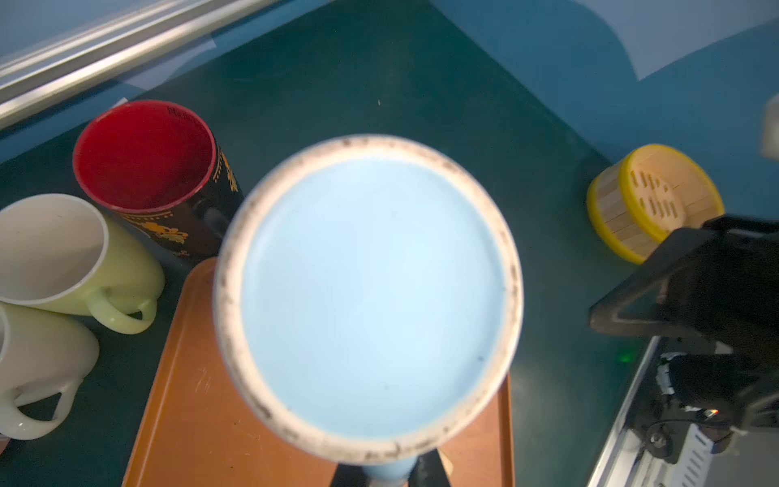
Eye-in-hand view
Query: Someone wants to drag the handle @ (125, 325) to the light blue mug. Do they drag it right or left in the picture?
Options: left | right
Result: right
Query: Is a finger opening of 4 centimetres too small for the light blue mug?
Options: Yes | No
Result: Yes
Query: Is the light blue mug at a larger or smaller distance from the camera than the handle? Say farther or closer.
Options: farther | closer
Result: closer
